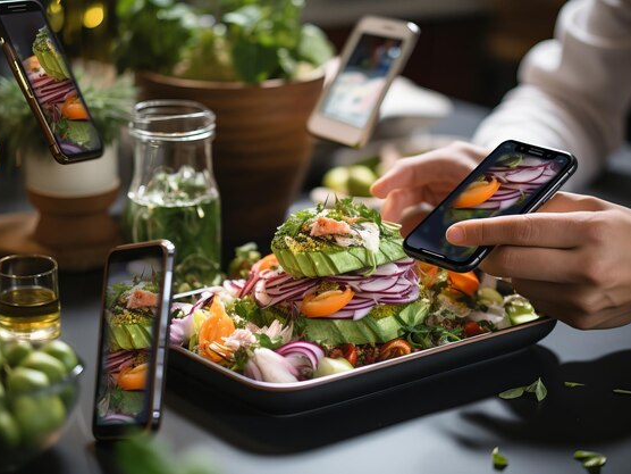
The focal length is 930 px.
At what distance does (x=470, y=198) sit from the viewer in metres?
1.14

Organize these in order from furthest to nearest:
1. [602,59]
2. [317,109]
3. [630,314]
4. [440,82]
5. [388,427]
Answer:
1. [440,82]
2. [602,59]
3. [317,109]
4. [630,314]
5. [388,427]

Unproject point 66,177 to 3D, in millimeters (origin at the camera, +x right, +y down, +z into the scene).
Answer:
(-383, -91, 1440)

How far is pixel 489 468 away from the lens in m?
0.93

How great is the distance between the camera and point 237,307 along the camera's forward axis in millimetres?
1107

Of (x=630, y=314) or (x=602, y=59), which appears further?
(x=602, y=59)

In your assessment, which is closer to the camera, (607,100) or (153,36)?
(153,36)

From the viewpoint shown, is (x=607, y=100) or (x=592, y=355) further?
(x=607, y=100)

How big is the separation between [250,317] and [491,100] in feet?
11.0

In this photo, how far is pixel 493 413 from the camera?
3.39 feet

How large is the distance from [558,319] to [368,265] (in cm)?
28

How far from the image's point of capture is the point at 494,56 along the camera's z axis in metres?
4.27

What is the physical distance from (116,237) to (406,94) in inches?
32.5

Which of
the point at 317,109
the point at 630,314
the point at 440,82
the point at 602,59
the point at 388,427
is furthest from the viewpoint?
the point at 440,82

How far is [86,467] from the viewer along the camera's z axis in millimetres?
899

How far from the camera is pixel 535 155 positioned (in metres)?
1.16

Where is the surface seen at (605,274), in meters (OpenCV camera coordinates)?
(0.34, 0.04, 1.09)

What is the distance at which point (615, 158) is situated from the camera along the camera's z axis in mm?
2083

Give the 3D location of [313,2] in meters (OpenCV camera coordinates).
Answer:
(-0.01, -0.98, 3.92)

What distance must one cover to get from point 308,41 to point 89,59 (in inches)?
23.3

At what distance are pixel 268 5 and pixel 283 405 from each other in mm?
934

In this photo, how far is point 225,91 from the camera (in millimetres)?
1512

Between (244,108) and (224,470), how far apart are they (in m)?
0.78
